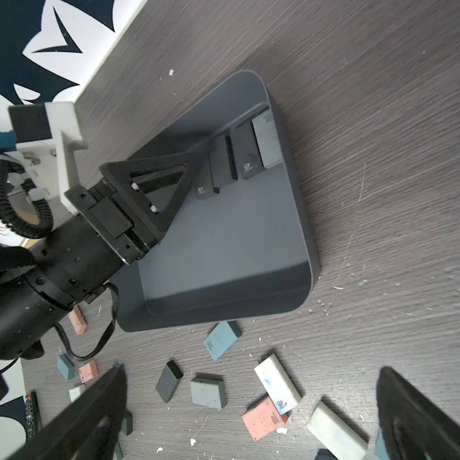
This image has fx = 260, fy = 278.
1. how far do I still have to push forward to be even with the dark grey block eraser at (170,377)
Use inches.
6.1
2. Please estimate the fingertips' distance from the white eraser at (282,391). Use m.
0.171
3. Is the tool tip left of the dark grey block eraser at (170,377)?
nope
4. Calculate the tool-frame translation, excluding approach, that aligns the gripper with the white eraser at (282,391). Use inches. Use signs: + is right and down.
[0.9, 5.7]
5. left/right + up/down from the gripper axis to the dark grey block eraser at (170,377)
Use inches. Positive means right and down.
[-4.4, 8.5]
